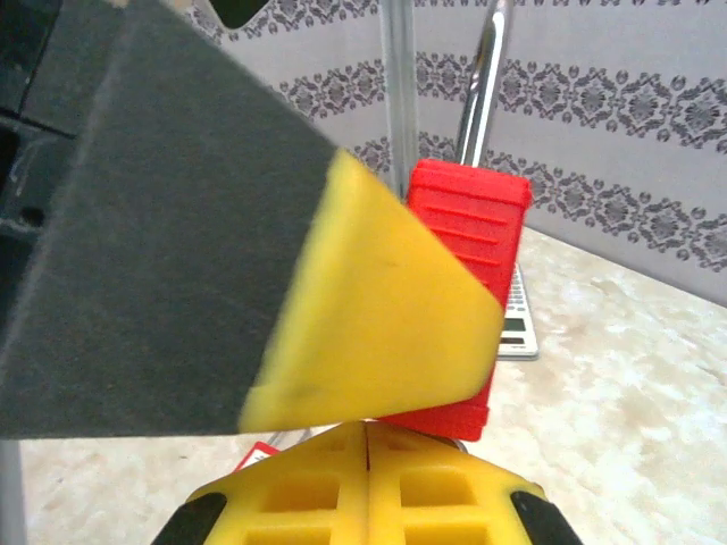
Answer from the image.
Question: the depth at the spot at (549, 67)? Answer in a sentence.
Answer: From where the picture was taken, the spot at (549, 67) is about 57.4 centimeters away.

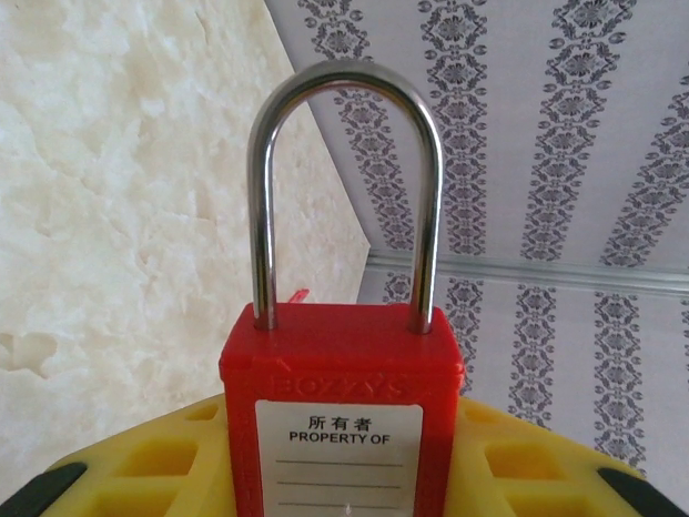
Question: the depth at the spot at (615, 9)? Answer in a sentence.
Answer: From where the picture was taken, the spot at (615, 9) is about 42.8 centimeters away.

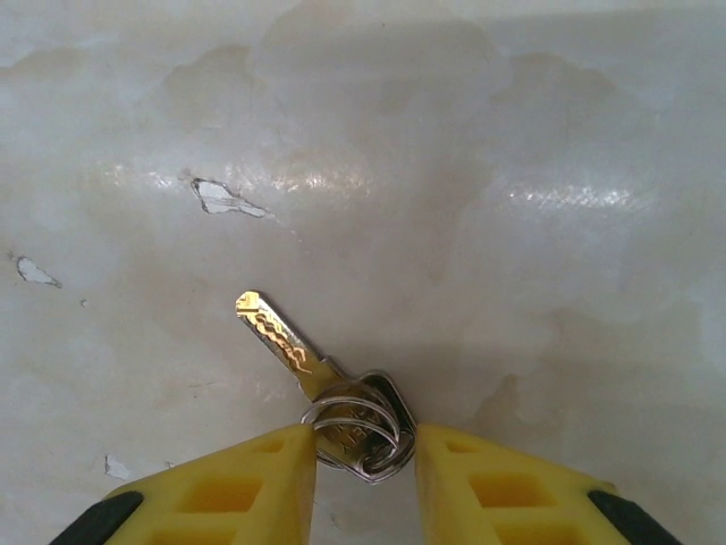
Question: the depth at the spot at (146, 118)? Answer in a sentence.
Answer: From where the picture was taken, the spot at (146, 118) is about 9.4 centimeters away.

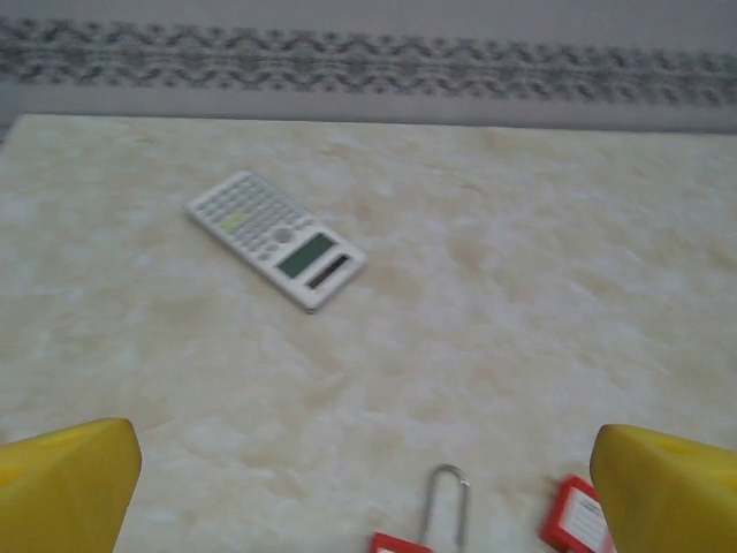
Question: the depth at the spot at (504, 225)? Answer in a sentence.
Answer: From where the picture was taken, the spot at (504, 225) is about 47.7 centimeters away.

